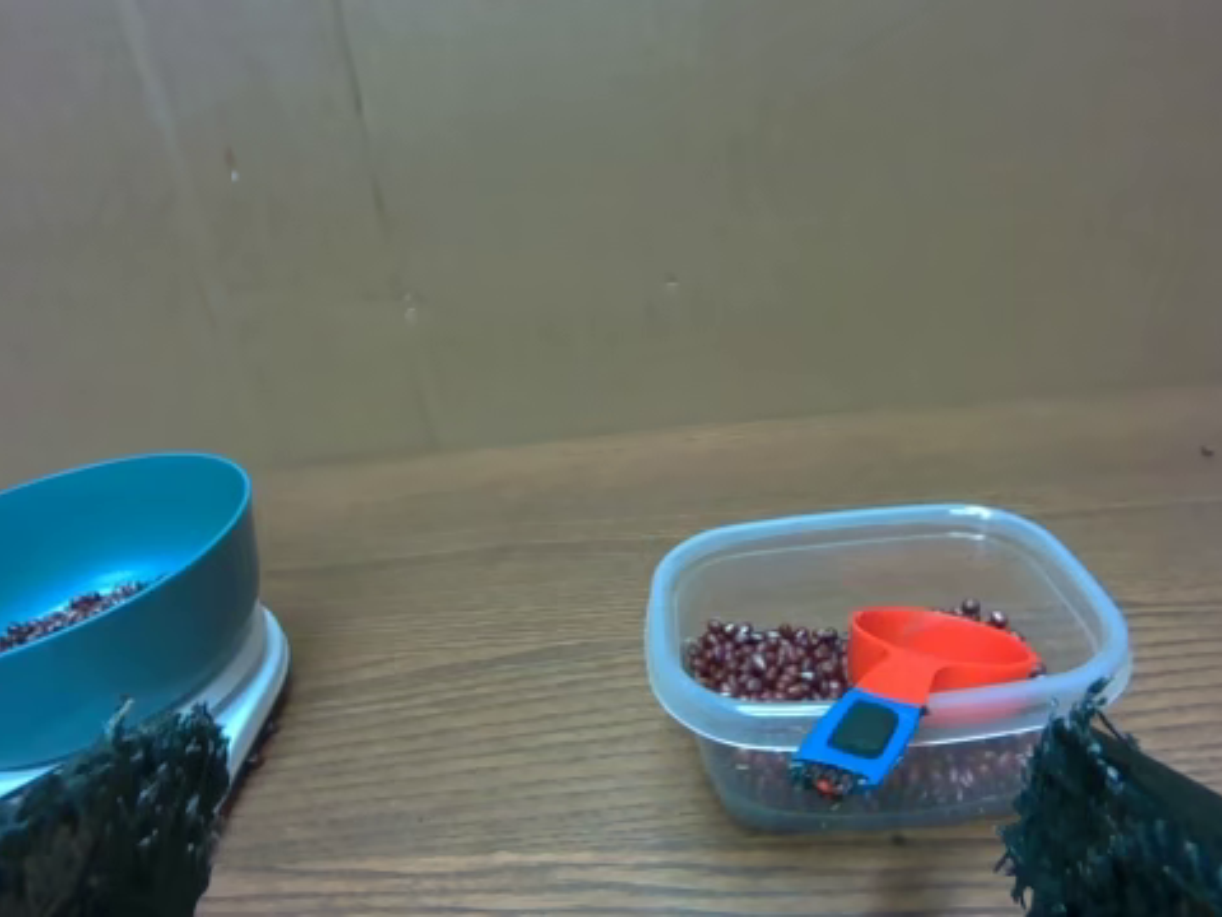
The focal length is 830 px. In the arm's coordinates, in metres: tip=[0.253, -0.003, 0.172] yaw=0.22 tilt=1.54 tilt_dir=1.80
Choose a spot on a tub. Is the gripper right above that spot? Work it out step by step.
Tub: at (772, 666)
Where the gripper would land: below the picture
Gap right in the picture ≈ 0.038 m
Gap up in the picture ≈ 0.196 m
Picture right, in the arm's axes = (cos(yaw), sin(yaw)) = (cos(0.22), sin(0.22)) = (0.976, 0.218)
Picture up, in the arm's axes = (-sin(yaw), cos(yaw)) = (-0.218, 0.976)
Move = gap right × picture right + gap up × picture up = 0.038 × (0.976, 0.218) + 0.196 × (-0.218, 0.976) = (-0.006, 0.200) m
Goal = tip + move = (0.253, -0.003) + (-0.006, 0.200) = (0.247, 0.197) m
Distance to move = √((-0.006)² + 0.200²) = 0.200 m
Lined up (within 0.02 m)? 0.200 ≥ 0.02, so no
